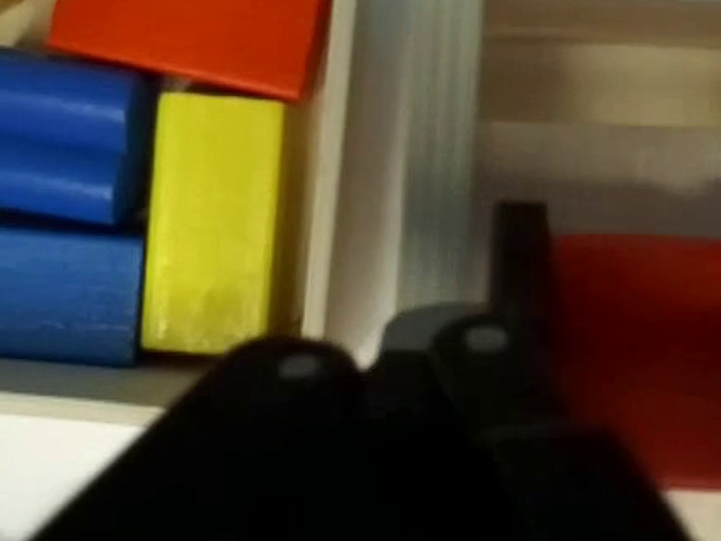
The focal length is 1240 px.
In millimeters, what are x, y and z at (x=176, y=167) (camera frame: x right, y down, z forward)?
(-42, -24, 285)

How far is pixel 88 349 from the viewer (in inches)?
11.47

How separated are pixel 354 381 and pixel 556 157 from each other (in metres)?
0.069

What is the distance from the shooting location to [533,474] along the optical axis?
9.8 centimetres

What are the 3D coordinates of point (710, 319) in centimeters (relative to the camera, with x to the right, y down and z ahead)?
(4.1, 0.6, 14.5)

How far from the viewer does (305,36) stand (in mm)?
282

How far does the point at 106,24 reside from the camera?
0.281 meters

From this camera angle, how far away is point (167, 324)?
291mm

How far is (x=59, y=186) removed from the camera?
283 mm

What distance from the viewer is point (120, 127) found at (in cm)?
28.1

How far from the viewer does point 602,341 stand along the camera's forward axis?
14.8 cm

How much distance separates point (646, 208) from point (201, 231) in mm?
133

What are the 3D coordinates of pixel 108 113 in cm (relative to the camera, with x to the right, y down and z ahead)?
(-5.7, -3.6, 28.0)

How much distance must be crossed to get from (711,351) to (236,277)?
0.524 ft

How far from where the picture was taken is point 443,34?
0.178m
